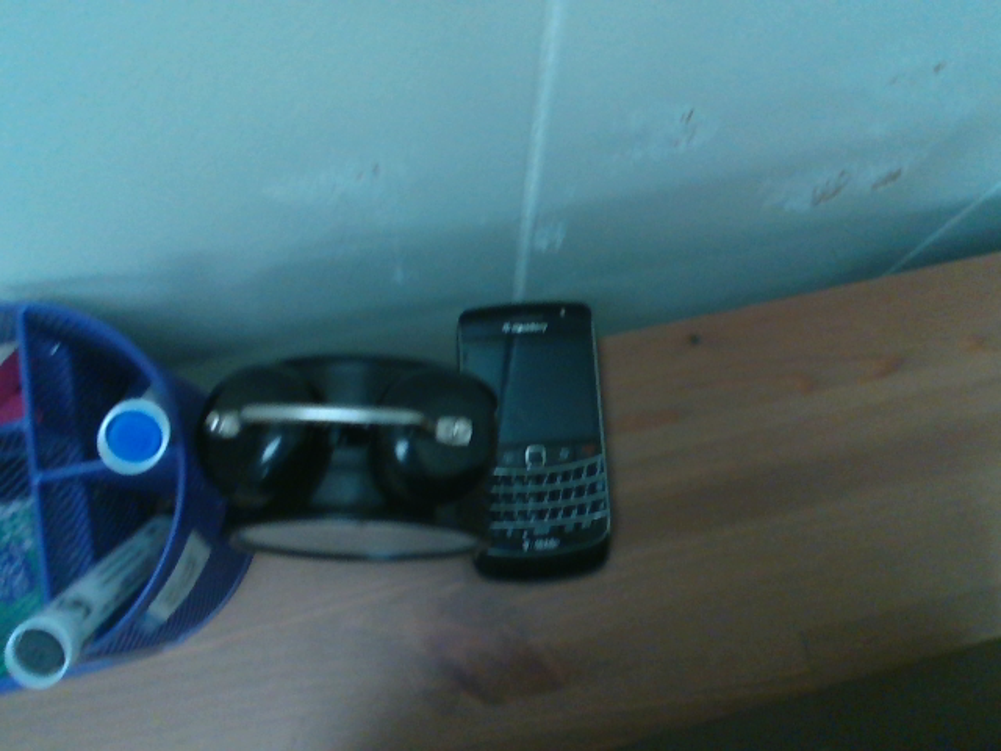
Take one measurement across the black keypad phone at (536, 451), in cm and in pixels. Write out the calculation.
Physical span ≈ 10.9 cm
Opposite edges: (523, 305), (546, 563)
Span in pixels = √((546 − 523)² + (563 − 305)²) = 259 px
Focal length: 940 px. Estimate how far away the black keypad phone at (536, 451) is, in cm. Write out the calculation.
Depth = focal length × physical span ÷ span in pixels = 940 × 10.9 ÷ 259 = 39.6 cm
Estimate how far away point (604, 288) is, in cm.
45.8
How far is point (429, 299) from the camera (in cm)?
41.5
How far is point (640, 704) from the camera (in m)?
0.390
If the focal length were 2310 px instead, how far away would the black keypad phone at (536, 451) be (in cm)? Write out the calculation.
Depth = focal length × physical span ÷ span in pixels = 2310 × 10.9 ÷ 259 = 97.2 cm
